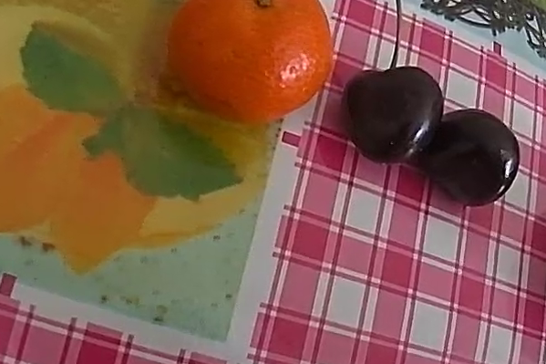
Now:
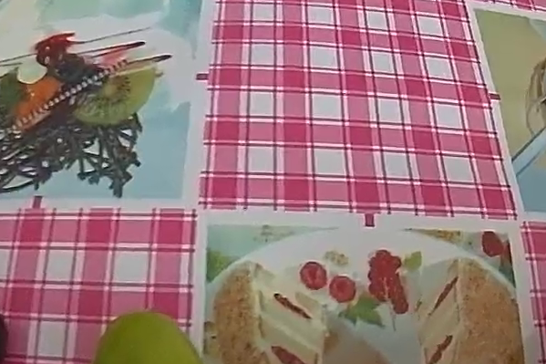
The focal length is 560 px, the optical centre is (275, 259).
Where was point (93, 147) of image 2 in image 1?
[533, 23]
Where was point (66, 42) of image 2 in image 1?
out of view
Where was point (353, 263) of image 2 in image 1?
out of view
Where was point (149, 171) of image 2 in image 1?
out of view
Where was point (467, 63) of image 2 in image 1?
out of view
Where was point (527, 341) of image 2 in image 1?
out of view
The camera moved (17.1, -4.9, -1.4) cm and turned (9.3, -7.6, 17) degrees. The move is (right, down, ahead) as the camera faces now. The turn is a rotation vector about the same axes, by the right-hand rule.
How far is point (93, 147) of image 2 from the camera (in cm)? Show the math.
Match in image 1: (533, 23)
Lens distortion: too large to triangulate
Estimated depth ≈ 20.6 cm
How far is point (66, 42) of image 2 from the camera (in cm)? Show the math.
Match in image 1: out of view, so can't triangulate
Estimated depth ≈ 22.5 cm
